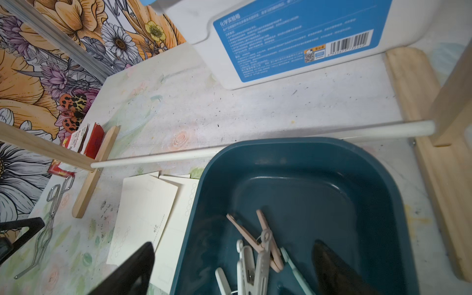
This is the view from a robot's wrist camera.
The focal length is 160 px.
Along the tool axis, the thin white rod seen at [421, 128] sits beyond the tool tip by eight centimetres.
Relative to my fingers, the thin white rod seen at [421, 128] is on my right.
